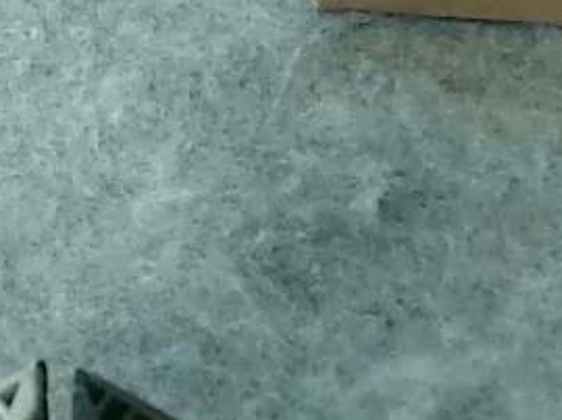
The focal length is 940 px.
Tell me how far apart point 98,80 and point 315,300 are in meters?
0.07

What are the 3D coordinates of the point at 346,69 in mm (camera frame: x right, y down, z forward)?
(14, -32, 220)

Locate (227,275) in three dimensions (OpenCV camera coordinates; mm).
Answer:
(-11, 14, 197)

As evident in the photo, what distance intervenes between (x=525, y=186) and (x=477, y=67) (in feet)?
0.10

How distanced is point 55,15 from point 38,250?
0.06 metres

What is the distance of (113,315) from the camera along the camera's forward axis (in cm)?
18.9

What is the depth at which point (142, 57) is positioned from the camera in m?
0.21

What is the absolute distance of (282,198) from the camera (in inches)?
8.09

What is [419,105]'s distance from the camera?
0.22 m

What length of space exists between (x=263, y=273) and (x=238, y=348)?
0.68 inches

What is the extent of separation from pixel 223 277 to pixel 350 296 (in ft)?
0.09

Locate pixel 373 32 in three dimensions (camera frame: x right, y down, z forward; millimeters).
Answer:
(21, -40, 224)

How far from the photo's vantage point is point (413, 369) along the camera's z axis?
7.70 inches

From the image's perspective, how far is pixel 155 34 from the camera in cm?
21.6

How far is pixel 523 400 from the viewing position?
197 mm

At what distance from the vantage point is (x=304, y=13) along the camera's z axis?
22.3cm

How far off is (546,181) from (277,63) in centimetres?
6.4

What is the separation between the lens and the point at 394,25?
225 millimetres
